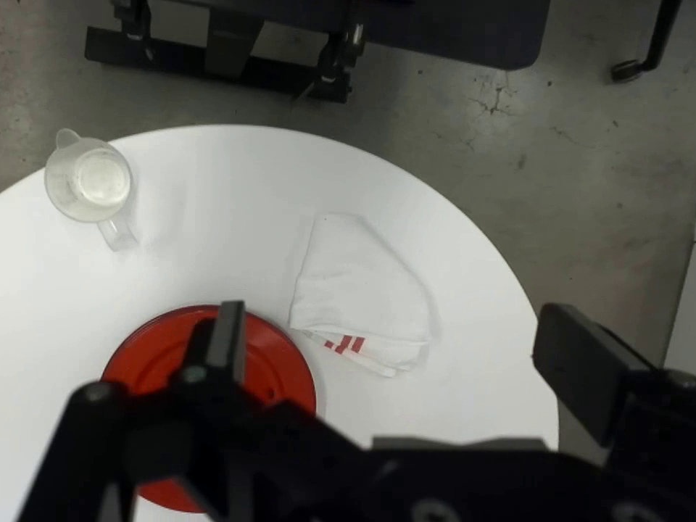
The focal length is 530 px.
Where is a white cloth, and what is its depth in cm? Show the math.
Location: (360, 305)
Endpoints: (303, 262), (430, 326)
Span in pixels = sqrt((430 - 303)**2 + (326 - 262)**2) = 142 px
Real span ~ 18.9 cm
Distance = focal length * real span / span in pixels = 530 * 18.9 / 142 = 70.5 cm
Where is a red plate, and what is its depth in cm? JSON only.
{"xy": [147, 357], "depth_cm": 61.2}
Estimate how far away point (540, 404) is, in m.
0.74
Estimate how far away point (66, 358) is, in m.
0.64
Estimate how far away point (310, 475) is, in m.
0.08
